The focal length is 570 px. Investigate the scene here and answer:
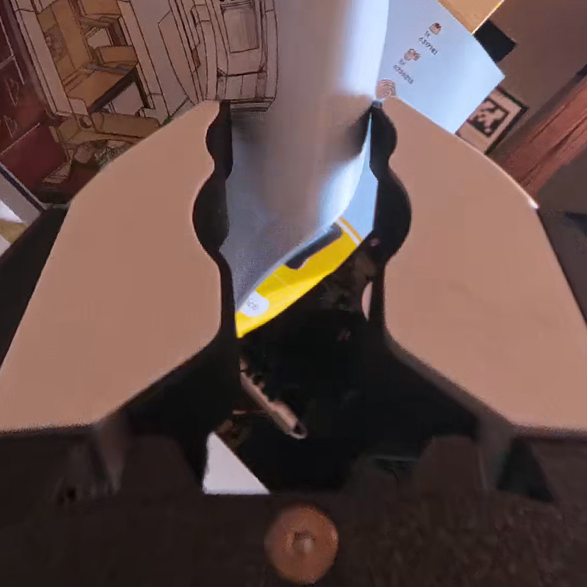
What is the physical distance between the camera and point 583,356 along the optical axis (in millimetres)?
74

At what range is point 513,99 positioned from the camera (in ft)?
7.977

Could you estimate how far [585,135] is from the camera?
7.200 feet

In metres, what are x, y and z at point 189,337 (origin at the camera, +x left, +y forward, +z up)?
(0.013, 0.076, -0.004)

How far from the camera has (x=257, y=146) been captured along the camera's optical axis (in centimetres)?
13.8

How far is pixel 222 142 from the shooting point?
117 millimetres

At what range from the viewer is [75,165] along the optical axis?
15.8 centimetres

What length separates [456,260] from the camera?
85 millimetres

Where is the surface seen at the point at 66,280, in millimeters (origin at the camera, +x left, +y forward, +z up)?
(32, 83, 3)

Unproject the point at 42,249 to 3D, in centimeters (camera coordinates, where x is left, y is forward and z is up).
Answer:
(3.7, 8.7, 0.8)

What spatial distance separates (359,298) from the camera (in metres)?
1.995

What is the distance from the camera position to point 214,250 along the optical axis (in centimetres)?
10.6
